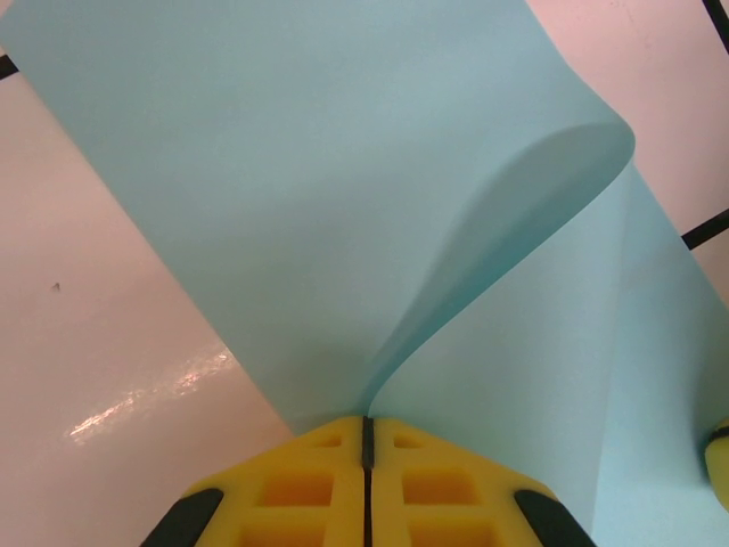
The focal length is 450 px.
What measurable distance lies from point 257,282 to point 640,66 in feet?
0.320

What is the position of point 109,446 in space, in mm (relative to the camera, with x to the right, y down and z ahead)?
(-52, 35, 91)

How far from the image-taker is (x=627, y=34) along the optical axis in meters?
0.100

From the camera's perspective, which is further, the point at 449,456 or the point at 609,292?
the point at 609,292

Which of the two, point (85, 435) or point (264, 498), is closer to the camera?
point (264, 498)

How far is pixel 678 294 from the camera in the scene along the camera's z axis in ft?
0.335

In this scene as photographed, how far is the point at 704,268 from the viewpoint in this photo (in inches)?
4.04

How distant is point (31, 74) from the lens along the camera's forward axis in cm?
8.9

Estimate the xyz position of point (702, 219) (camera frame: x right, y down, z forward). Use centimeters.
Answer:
(7.8, -1.3, 10.2)

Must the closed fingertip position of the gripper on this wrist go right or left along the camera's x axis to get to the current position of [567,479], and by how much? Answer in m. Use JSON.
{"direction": "right", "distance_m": 0.043}

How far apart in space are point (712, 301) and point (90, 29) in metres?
0.147

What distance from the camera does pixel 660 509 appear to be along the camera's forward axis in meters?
0.102

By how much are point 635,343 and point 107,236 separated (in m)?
0.116

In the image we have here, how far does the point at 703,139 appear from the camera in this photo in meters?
0.102

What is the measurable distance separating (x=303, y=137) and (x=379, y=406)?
58 mm

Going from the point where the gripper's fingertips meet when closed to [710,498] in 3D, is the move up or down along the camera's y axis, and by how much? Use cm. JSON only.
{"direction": "down", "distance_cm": 1.7}

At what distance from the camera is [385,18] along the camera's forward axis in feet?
0.312

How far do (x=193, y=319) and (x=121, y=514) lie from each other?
0.140ft

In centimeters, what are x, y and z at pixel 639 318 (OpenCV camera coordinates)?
(6.3, 1.0, 10.1)

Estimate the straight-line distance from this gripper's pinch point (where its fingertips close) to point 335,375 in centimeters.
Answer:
1.5

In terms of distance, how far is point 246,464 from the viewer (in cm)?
7.1

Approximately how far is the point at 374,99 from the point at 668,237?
73 mm

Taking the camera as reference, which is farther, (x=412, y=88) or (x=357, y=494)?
(x=412, y=88)

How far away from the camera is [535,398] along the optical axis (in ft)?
0.316

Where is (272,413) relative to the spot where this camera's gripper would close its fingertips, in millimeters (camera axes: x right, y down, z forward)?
(-20, -5, 1)
